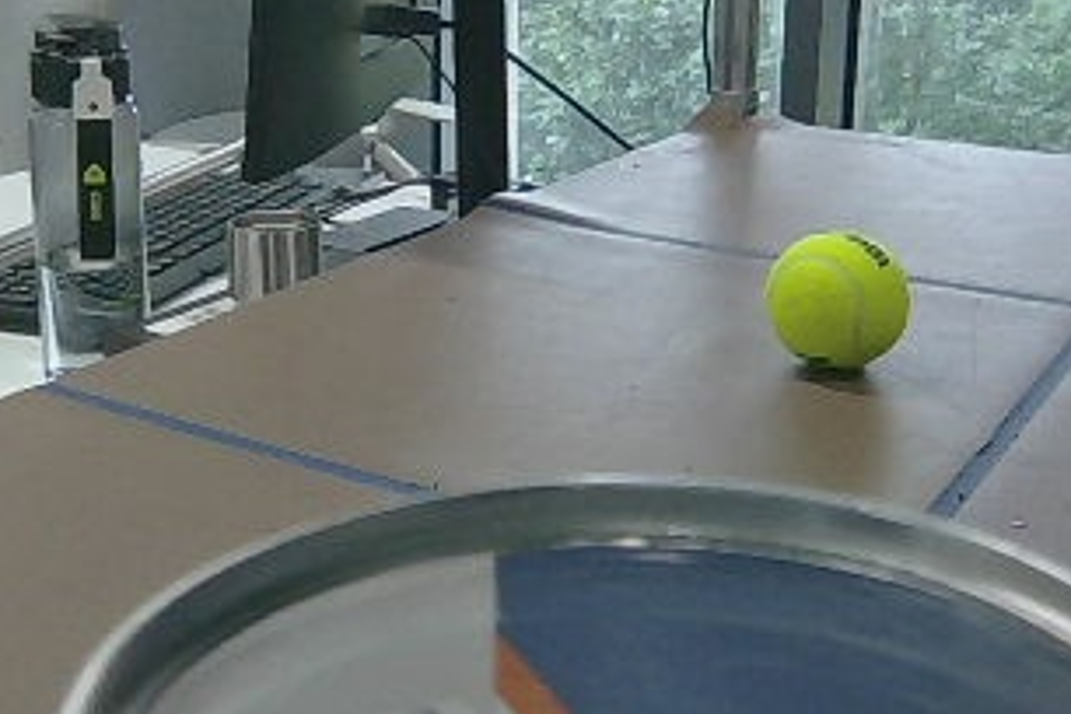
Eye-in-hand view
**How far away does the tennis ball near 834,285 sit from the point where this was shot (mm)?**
~761 millimetres

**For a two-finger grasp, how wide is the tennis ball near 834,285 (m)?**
~0.06 metres

